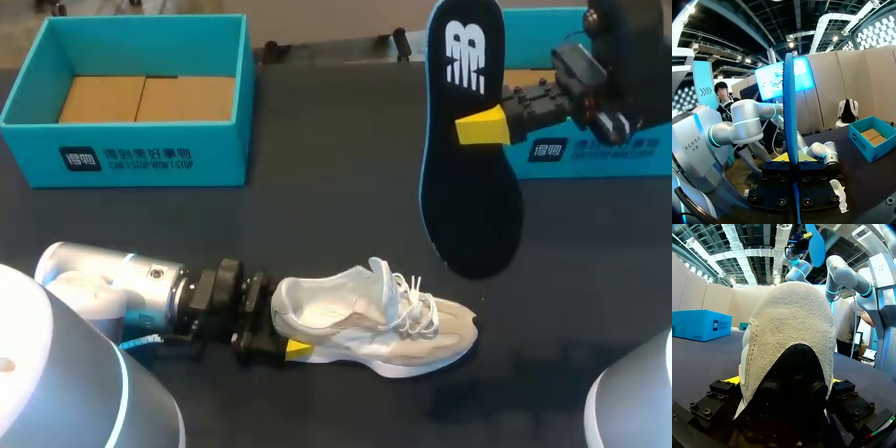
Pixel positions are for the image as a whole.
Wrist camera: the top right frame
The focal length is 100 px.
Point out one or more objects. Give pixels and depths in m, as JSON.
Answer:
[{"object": "insole", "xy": [790, 117], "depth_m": 0.074}]

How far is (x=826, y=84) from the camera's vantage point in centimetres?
188.6

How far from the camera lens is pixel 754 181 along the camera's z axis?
1.41 meters

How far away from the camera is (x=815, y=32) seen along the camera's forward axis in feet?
10.62

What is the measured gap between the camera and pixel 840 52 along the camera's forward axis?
5.130ft

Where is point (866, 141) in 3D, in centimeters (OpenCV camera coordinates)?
(51.0, 18.1, 43.0)

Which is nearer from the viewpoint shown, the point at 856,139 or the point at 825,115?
the point at 856,139

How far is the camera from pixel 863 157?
1.489ft

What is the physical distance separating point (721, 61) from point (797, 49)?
445.8 cm

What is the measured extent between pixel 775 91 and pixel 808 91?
2.343 ft

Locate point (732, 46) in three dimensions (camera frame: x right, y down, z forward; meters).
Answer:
(-2.361, -2.870, 3.228)

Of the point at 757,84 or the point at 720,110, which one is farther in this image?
the point at 757,84

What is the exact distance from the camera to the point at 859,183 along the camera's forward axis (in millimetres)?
309

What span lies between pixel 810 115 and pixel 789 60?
2.18m

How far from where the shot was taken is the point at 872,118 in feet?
2.10

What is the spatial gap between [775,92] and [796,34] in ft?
11.55

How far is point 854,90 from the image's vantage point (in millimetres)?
1750

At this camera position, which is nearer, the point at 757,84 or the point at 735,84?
the point at 757,84
